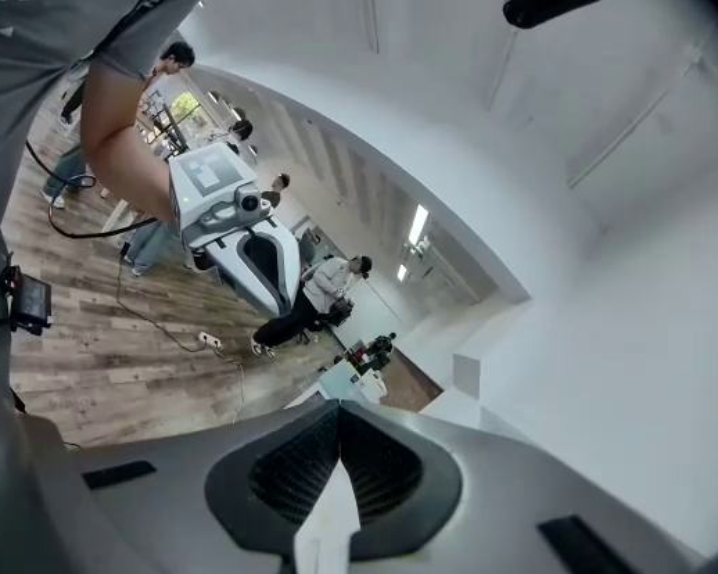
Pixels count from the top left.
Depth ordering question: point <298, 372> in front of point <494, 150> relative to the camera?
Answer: no
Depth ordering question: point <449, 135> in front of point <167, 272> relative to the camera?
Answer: yes
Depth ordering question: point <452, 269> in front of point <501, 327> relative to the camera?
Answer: no
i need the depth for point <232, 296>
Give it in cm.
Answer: 263
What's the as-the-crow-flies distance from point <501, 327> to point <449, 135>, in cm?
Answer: 135
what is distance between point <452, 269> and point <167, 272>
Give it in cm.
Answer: 357
